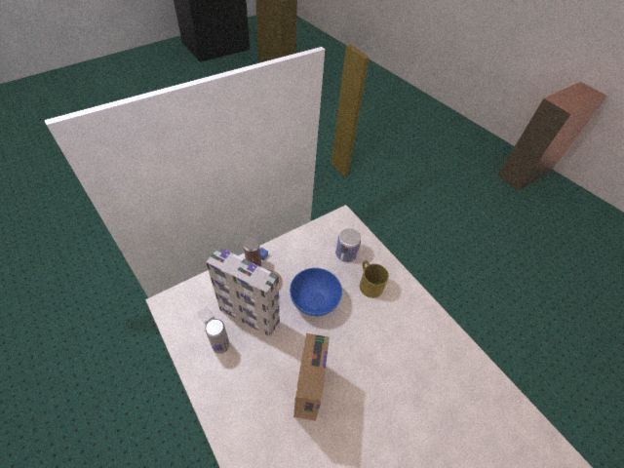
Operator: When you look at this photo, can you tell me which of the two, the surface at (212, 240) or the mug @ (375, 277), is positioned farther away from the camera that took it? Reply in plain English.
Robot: The surface at (212, 240) is the farther one.
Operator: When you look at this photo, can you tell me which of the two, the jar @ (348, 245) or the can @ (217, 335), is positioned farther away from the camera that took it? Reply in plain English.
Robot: The jar is the farther one.
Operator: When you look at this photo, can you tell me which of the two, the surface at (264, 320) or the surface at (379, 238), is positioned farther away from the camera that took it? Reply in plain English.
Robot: The surface at (379, 238) is the farther one.
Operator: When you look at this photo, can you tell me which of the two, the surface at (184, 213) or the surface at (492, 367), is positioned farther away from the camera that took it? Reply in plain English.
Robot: The surface at (184, 213) is the farther one.
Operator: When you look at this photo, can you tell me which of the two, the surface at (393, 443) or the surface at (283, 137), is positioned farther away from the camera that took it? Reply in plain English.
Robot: The surface at (283, 137) is the farther one.
